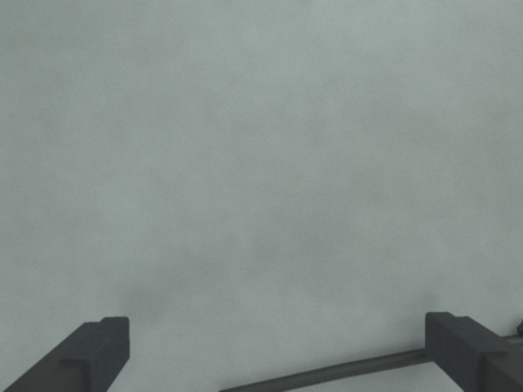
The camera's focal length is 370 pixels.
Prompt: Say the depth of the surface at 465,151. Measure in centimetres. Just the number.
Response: 14.8

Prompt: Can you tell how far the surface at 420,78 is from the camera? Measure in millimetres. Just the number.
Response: 147

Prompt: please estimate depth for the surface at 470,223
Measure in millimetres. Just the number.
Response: 148

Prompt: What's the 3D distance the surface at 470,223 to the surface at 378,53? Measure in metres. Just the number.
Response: 0.077

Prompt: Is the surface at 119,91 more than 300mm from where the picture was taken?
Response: no

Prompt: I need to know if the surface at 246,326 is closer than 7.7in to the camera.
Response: yes

